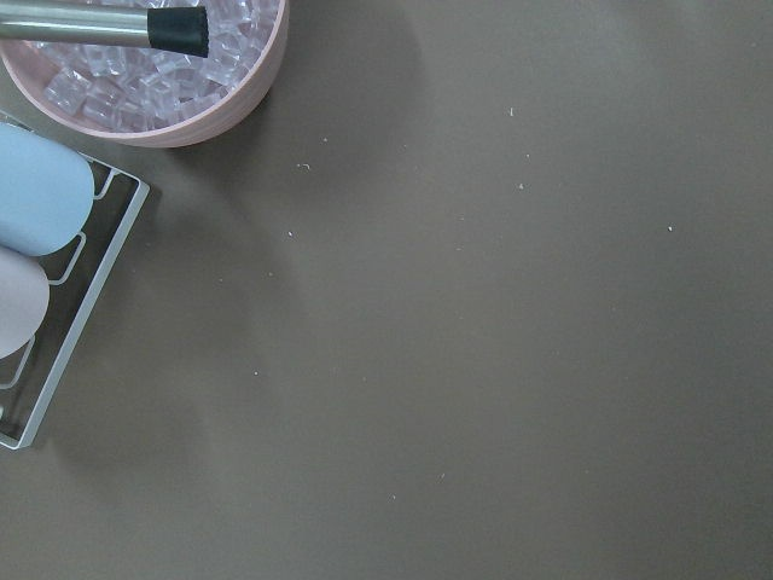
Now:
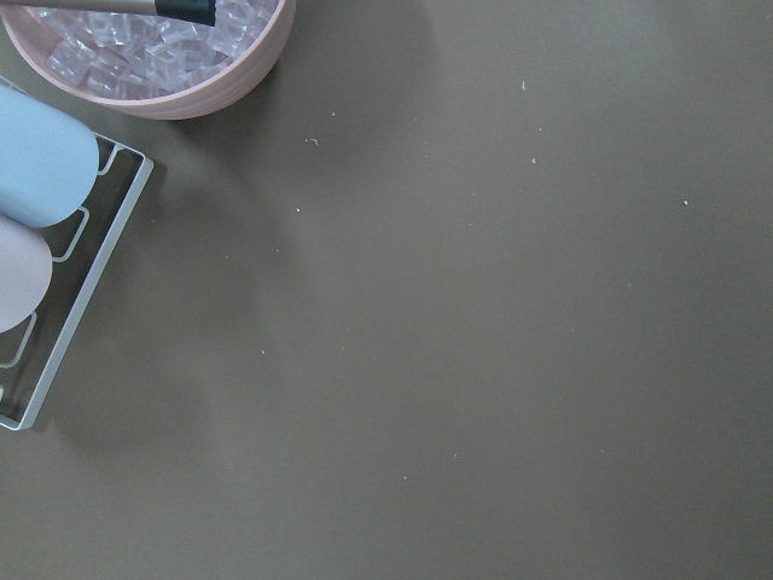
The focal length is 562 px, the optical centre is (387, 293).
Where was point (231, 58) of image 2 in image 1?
[224, 87]
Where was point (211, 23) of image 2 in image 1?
[204, 55]
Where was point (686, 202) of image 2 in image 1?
[671, 228]
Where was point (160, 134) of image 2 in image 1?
[155, 159]
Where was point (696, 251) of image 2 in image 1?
[679, 276]
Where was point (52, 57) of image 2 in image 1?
[49, 88]
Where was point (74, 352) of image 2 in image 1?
[72, 372]
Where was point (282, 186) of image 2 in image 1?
[275, 210]
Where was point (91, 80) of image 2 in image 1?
[87, 108]
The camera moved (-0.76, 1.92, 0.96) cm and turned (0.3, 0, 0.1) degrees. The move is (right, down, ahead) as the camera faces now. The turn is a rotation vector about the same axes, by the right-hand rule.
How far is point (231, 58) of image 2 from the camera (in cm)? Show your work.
Same point in image 1: (224, 87)
Lens distortion: small
With the camera's turn undone = (224, 87) rotated by (-0.3, 0, -0.1) degrees = (224, 91)
Shift in y = 91 - 58 = 33 px
Pixels from centre = 91 - 293 = -202 px
Depth = (focal length · move down - pixels from centre · move ahead) / shift = (562 · 1.92 - (-202) · 0.96) / 33 = (1079.04 - (-193.92)) / 33 = 1272.96 / 33 = 38.6 cm
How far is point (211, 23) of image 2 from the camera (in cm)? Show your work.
Same point in image 1: (204, 55)
Lens distortion: small
With the camera's turn undone = (204, 55) rotated by (-0.3, 0, -0.1) degrees = (204, 59)
Shift in y = 59 - 23 = 36 px
Pixels from centre = 59 - 293 = -234 px
Depth = (focal length · move down - pixels from centre · move ahead) / shift = (562 · 1.92 - (-234) · 0.96) / 36 = (1079.04 - (-224.64)) / 36 = 1303.68 / 36 = 36.2 cm
